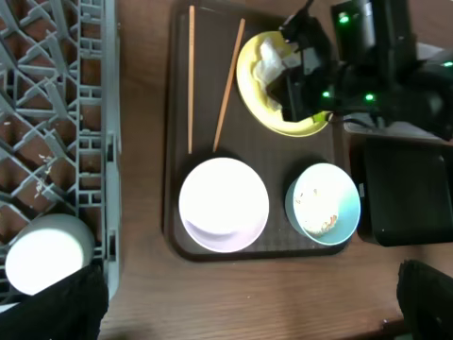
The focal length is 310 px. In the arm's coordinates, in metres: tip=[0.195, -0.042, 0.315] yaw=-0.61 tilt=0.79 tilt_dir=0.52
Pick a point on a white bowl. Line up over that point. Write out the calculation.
White bowl: pixel (223, 198)
Spot straight below the gripper: (144, 252)
Gap right in the picture: about 0.099 m
Gap up in the picture: about 0.074 m
Picture right, in the arm's axes = (cos(yaw), sin(yaw)) = (cos(-0.61), sin(-0.61)) = (0.820, -0.573)
Picture up, in the arm's axes = (-sin(yaw), cos(yaw)) = (0.573, 0.820)
Move = gap right * picture right + gap up * picture up = 0.099 * (0.820, -0.573) + 0.074 * (0.573, 0.820) = (0.124, 0.004) m
Target = tip + move = (0.195, -0.042) + (0.124, 0.004) = (0.319, -0.038) m
Distance to move = sqrt(0.124^2 + 0.004^2) = 0.124 m
Lined up to begin with (within 0.02 m)? 0.124 >= 0.02, so no
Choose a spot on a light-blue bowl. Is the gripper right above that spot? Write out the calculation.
Light-blue bowl: pixel (324, 176)
Spot straight below the gripper: (144, 252)
Gap right in the picture: about 0.260 m
Gap up in the picture: about 0.118 m
Picture right, in the arm's axes = (cos(yaw), sin(yaw)) = (cos(-0.61), sin(-0.61)) = (0.820, -0.573)
Picture up, in the arm's axes = (-sin(yaw), cos(yaw)) = (0.573, 0.820)
Move = gap right * picture right + gap up * picture up = 0.260 * (0.820, -0.573) + 0.118 * (0.573, 0.820) = (0.281, -0.052) m
Target = tip + move = (0.195, -0.042) + (0.281, -0.052) = (0.476, -0.094) m
Distance to move = sqrt(0.281^2 + (-0.052)^2) = 0.286 m
Lined up (within 0.02 m)? 0.286 >= 0.02, so no
